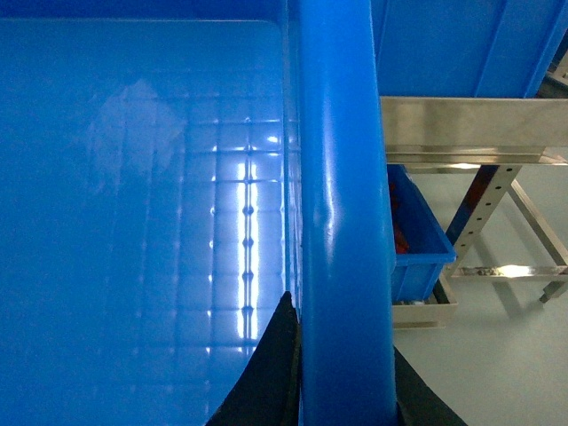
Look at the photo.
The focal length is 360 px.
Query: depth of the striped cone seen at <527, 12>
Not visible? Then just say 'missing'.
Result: missing
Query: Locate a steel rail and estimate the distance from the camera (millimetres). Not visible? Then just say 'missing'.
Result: <470, 129>, 490 mm
